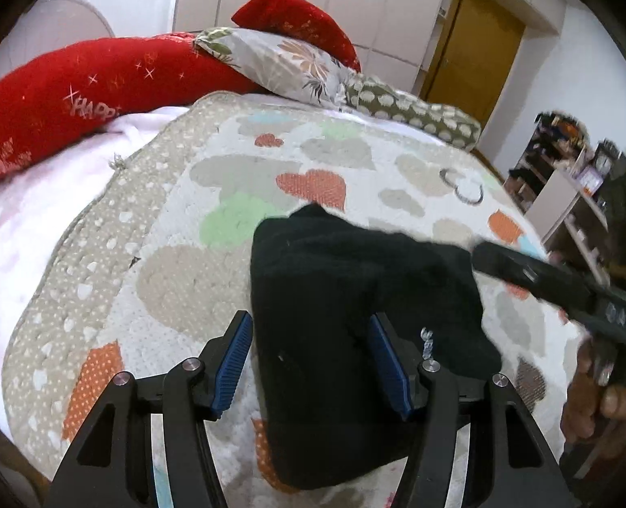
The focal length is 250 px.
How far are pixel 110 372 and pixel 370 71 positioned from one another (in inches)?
88.07

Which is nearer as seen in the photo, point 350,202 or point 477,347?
point 477,347

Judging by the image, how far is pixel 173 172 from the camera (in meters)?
0.273

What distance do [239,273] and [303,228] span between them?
0.214 ft

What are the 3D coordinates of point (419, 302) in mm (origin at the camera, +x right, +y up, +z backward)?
(80, -36, -173)

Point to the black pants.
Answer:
[345,317]

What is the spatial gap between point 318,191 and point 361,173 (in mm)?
95

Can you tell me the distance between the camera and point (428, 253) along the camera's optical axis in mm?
191

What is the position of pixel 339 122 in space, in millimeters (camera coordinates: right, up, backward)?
(57, 276, -472)

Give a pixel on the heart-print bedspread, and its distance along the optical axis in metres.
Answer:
(183, 285), 0.184 metres

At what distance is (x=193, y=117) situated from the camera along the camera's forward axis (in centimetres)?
37.8

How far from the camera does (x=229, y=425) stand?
4.83 inches

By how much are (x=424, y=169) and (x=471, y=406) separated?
44.5 centimetres

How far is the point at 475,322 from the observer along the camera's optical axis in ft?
0.568

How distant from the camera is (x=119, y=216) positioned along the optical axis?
20.8cm

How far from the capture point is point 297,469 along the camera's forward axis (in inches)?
3.69

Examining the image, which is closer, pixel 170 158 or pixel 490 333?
pixel 490 333

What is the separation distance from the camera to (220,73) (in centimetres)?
45.1
